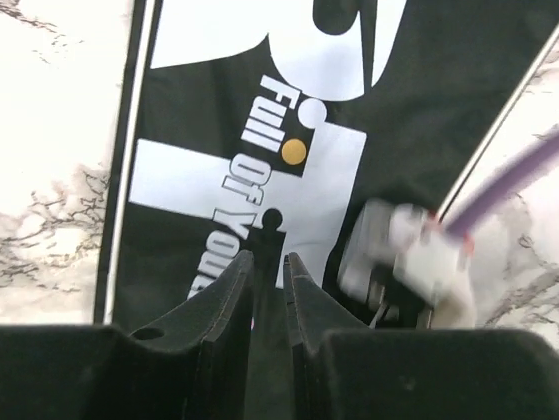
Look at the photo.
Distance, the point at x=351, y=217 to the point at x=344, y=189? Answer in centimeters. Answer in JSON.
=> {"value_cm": 1.7}
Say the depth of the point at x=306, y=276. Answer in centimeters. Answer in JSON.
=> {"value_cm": 11.4}
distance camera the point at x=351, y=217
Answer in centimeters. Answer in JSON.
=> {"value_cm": 22.4}
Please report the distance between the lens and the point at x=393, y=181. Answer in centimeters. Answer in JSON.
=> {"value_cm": 22.5}
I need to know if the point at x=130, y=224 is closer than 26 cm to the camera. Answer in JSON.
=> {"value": true}
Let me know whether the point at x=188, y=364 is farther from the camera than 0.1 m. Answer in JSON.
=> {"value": false}
